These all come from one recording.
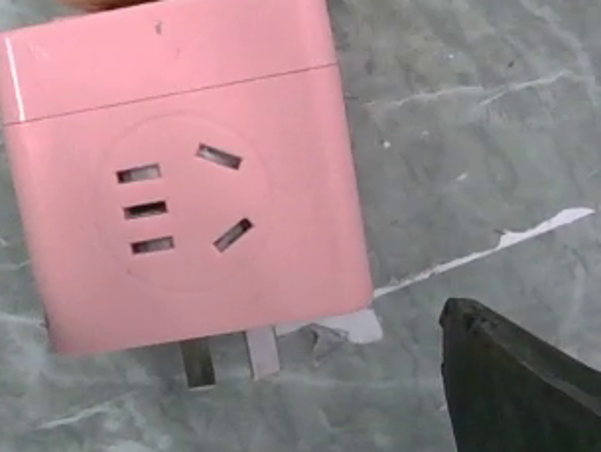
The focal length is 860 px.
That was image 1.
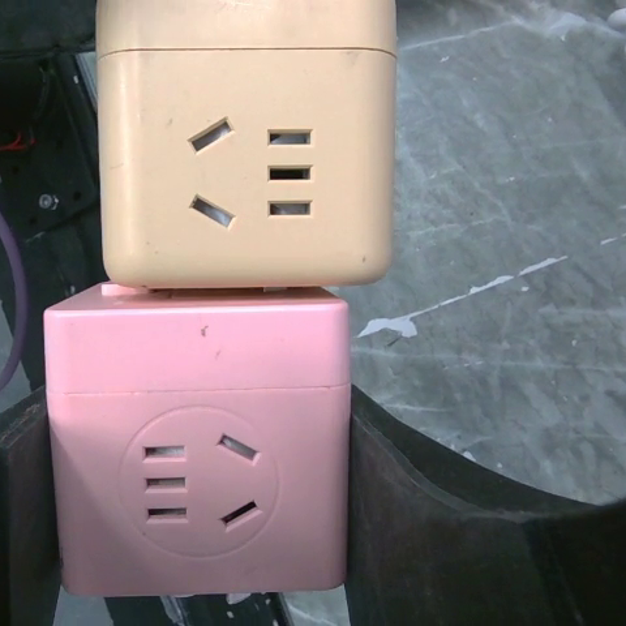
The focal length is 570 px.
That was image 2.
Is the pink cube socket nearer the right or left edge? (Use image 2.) left
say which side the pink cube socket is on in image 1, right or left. left
